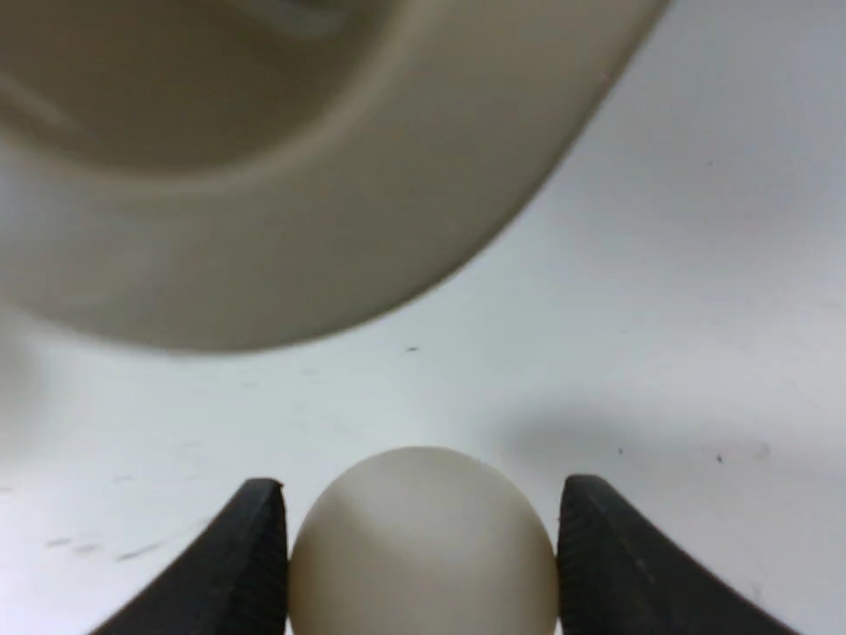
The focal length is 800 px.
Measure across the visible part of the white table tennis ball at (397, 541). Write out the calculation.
Physical size ≈ 3.5 cm
Edge pixels: (296, 541), (550, 541)
Apparent size = 550 − 296 = 254 px
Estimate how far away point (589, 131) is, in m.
0.14
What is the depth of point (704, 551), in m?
0.16
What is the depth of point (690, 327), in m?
0.15
